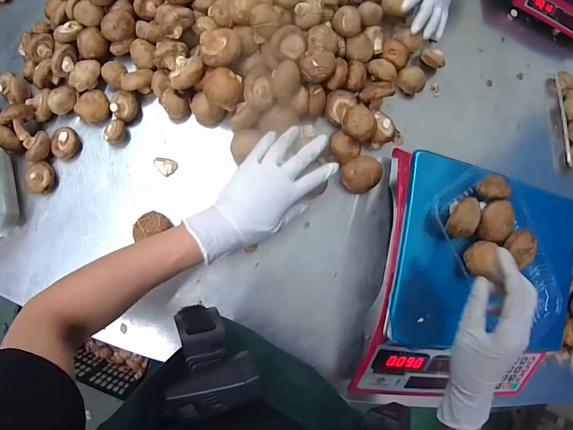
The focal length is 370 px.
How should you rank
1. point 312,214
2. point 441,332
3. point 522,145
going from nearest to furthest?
1. point 441,332
2. point 312,214
3. point 522,145

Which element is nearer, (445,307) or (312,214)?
(445,307)

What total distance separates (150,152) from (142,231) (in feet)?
0.38

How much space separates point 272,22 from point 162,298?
1.236ft

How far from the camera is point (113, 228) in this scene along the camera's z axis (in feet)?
1.49

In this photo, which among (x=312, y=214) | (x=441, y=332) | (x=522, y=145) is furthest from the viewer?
(x=522, y=145)

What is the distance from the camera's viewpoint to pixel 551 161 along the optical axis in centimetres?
55.6

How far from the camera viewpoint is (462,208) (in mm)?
353

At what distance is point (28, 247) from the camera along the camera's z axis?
16.92 inches

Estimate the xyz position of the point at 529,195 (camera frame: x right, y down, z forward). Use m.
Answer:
(0.300, -0.020, 0.382)

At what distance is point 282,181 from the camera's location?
41.5 centimetres

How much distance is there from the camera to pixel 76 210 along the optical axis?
44.6 centimetres

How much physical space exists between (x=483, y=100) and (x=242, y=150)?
419 mm

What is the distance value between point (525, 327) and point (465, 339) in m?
0.06

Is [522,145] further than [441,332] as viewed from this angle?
Yes

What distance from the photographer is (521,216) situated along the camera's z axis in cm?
39.0

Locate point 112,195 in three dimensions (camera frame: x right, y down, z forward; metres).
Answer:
(-0.235, -0.024, 0.459)

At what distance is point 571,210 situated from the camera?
1.323ft

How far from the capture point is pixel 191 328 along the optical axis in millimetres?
259

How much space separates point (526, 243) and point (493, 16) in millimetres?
501

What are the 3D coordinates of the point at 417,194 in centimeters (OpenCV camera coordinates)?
(14.8, -2.2, 39.6)

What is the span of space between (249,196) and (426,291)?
22.4 centimetres
